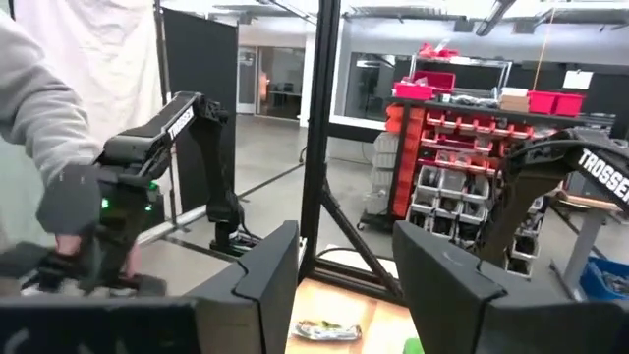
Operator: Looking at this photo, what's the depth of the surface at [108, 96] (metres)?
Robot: ~2.03 metres
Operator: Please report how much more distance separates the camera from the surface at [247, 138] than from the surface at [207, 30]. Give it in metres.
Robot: ~2.61 metres
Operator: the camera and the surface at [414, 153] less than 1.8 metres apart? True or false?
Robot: false
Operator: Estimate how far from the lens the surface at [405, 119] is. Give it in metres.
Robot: ~2.49 metres
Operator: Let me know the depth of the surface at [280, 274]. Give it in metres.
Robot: ~0.07 metres
